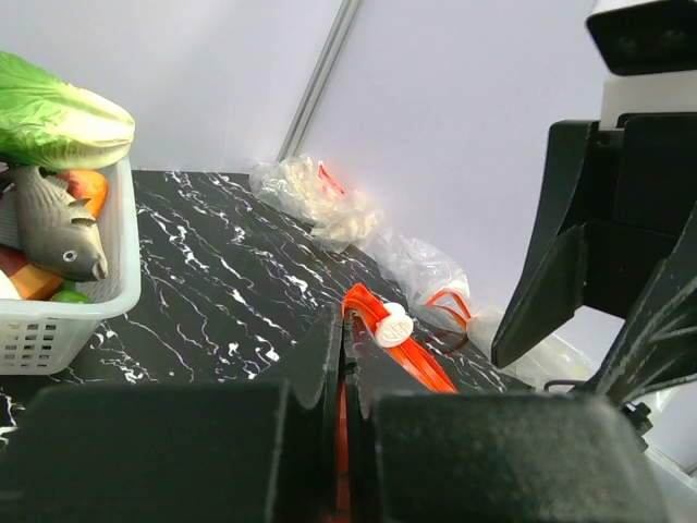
(1) depth check: the point at (501, 337) vs the point at (540, 441), which is farther
Solution: The point at (501, 337)
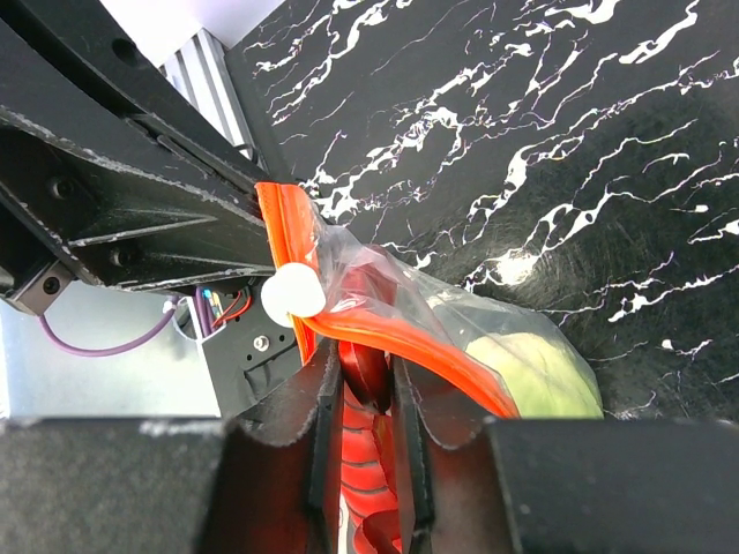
(2) depth check: the point at (314, 164) vs the point at (554, 315), which is farther
Solution: The point at (314, 164)
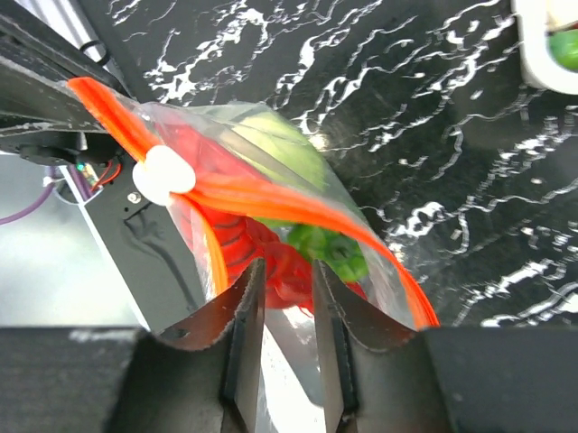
(3) depth check: the point at (549, 179) vs the point at (237, 308), which is farther
Solution: The point at (549, 179)
